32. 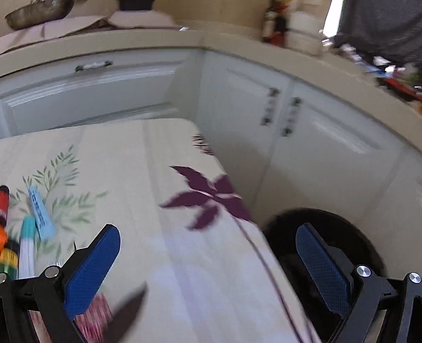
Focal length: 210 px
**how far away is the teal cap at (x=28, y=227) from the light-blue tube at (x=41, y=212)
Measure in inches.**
1.0 in.

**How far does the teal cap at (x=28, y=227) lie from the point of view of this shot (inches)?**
7.0 in.

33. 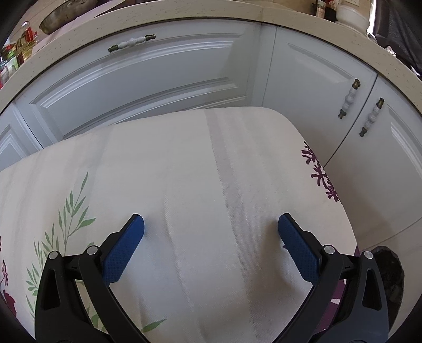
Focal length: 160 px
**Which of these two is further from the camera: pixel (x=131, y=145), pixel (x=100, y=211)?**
Pixel (x=131, y=145).

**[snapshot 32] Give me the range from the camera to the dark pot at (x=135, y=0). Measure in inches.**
25.5 in.

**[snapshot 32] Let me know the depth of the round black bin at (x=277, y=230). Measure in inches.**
14.6 in.

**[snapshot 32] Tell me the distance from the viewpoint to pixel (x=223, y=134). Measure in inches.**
31.6 in.

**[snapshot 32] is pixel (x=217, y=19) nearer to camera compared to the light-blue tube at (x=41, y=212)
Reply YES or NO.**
NO.

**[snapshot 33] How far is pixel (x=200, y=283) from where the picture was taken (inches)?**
3.4 in.

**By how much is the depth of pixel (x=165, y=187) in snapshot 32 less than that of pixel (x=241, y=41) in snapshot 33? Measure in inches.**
4.5 in.

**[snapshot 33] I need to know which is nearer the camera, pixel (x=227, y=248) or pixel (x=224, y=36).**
Pixel (x=227, y=248).

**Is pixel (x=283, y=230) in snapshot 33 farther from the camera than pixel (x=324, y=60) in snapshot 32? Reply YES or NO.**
NO.

